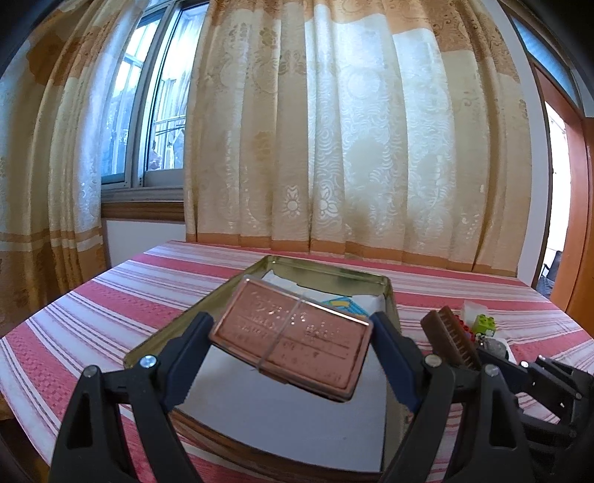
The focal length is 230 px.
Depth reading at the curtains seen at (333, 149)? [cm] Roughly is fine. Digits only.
47
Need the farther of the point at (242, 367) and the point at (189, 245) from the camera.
point at (189, 245)
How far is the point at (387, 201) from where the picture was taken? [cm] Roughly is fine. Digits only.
51
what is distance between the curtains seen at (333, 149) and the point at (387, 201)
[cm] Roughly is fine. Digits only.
18
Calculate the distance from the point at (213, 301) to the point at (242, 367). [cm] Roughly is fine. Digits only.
8
